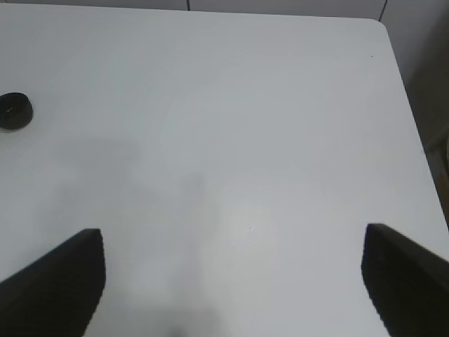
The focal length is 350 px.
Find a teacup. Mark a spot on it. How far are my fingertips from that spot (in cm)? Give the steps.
Where the fingertips would meet: pixel (225, 247), depth ≈ 12.0 cm
Teacup: pixel (14, 111), depth ≈ 49.9 cm
Ahead = object depth - fingertip depth = 49.9 - 12.0 = 37.9 cm
Right of the fingertips ≈ -29.6 cm
Down from the fingertips ≈ -9.4 cm
Straight-line distance = sqrt(ahead^2 + right^2 + down^2) = sqrt(37.9^2 + (-29.6)^2 + (-9.4)^2) = 49.0 cm
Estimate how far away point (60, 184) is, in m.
0.45
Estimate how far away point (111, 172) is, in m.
0.47
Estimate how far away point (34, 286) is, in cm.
8.2
